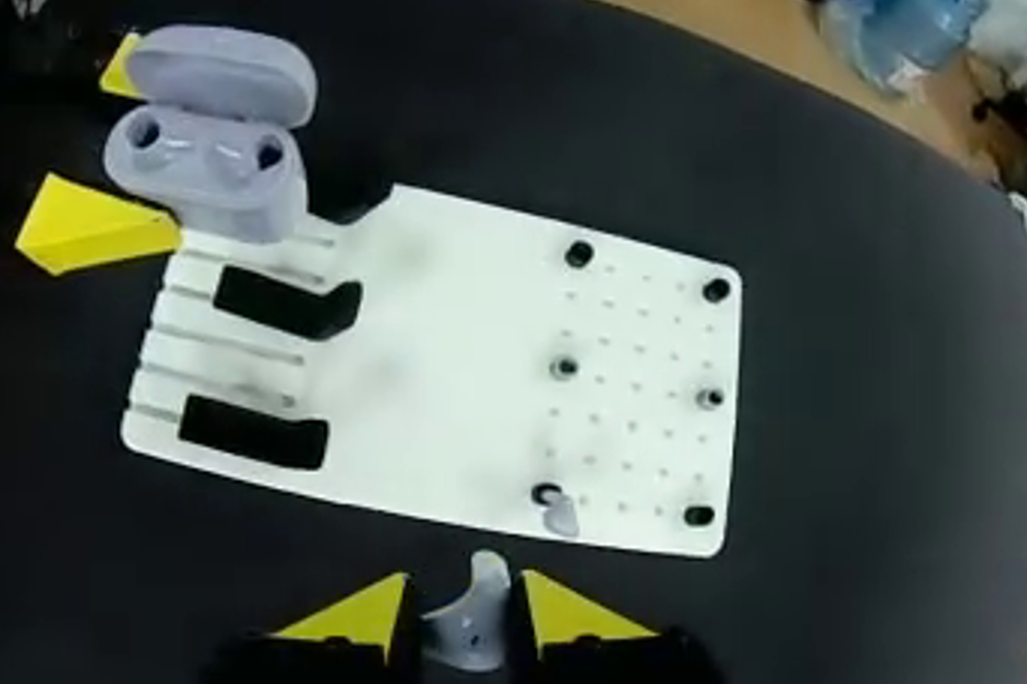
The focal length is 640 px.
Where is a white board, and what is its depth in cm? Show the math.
Pixel: (445, 400)
Edges: (415, 518), (478, 206)
Span in the image = √((478 - 415)² + (518 - 206)²) = 318 px
True span ≈ 15.7 cm
Distance from the camera = focal length × true span / span in the image = 640 × 15.7 / 318 = 31.6 cm
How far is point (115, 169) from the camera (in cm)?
12.6
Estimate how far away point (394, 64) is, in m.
0.34
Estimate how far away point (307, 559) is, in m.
0.27
